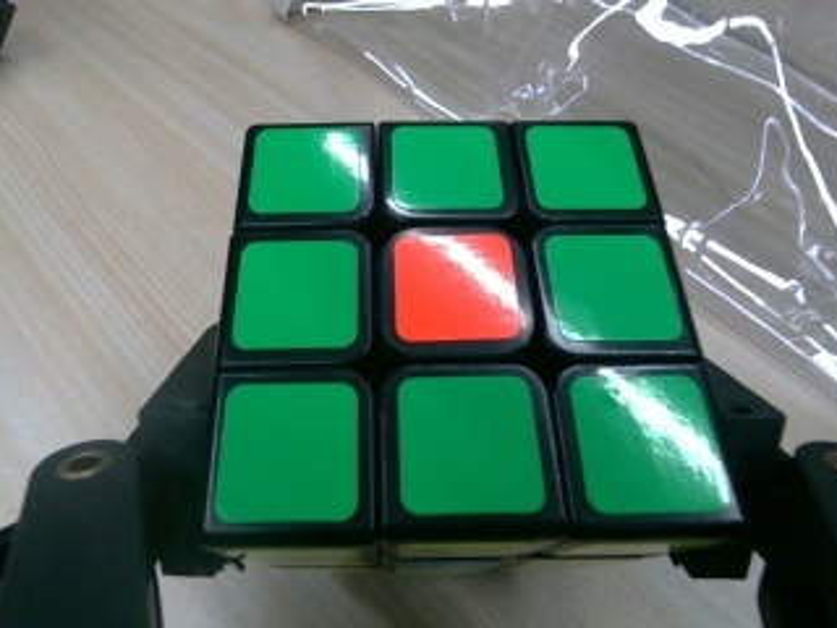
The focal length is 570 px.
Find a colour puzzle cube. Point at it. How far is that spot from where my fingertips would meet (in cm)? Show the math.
Where the fingertips would meet: at (428, 346), depth ≈ 11.2 cm
Colour puzzle cube: at (464, 404), depth ≈ 5.8 cm
Ahead = object depth − fingertip depth = 5.8 − 11.2 = -5.4 cm
Right of the fingertips ≈ -0.1 cm
Down from the fingertips ≈ 0.3 cm
Straight-line distance = √(ahead² + right² + down²) = √((-5.4)² + (-0.1)² + 0.3²) = 5.4 cm
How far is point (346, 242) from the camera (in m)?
0.067
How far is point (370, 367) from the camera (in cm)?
6.2
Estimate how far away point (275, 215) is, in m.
0.068
